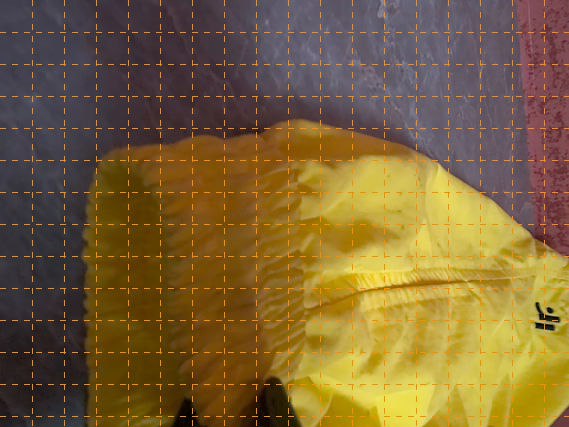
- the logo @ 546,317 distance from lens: 39 centimeters.
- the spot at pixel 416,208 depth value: 19 centimeters.
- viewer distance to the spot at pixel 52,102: 7 centimeters.
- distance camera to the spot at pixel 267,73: 12 centimeters.
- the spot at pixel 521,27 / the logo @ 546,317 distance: 27 centimeters.
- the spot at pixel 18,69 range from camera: 7 centimeters.
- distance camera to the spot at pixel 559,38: 34 centimeters.
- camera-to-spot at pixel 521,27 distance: 35 centimeters.
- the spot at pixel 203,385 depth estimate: 8 centimeters.
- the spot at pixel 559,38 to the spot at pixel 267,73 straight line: 35 centimeters.
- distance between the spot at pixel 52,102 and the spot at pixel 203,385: 7 centimeters.
